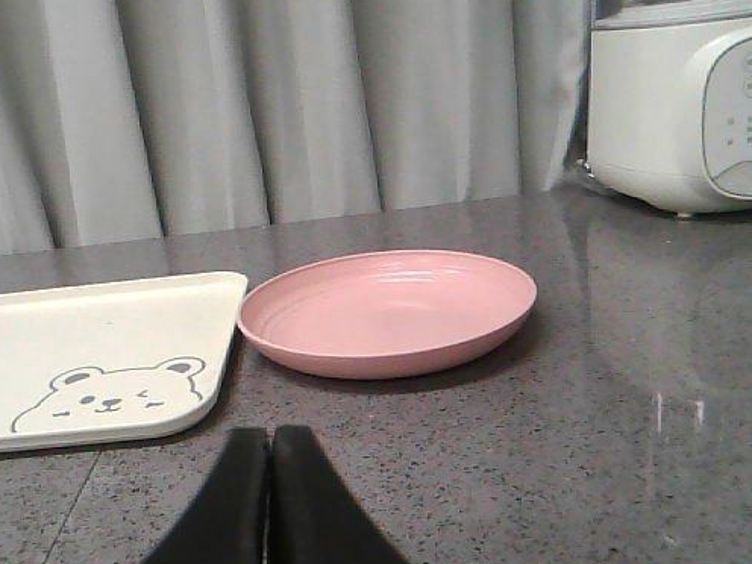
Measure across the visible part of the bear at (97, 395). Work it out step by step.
True size ≈ 10.0 cm
Endpoints: (37, 402), (194, 386)
Apparent size = √((194 - 37)² + (402 - 386)²) = 158 px
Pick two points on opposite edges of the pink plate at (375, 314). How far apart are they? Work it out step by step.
True size ≈ 18.8 cm
Endpoints: (240, 314), (526, 314)
Apparent size = 526 - 240 = 286 px
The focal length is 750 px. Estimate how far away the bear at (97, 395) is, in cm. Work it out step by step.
Depth = focal length · true size / apparent size = 750 · 10.0 / 158 = 47.5 cm
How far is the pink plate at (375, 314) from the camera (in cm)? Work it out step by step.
Depth = focal length · true size / apparent size = 750 · 18.8 / 286 = 49.3 cm
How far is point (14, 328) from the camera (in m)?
0.616
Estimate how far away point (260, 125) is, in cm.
84.5
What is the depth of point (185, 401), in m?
0.449
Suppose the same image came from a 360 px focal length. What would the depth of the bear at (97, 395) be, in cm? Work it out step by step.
Depth = focal length · true size / apparent size = 360 · 10.0 / 158 = 22.8 cm
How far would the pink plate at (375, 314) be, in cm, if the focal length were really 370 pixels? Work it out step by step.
Depth = focal length · true size / apparent size = 370 · 18.8 / 286 = 24.3 cm
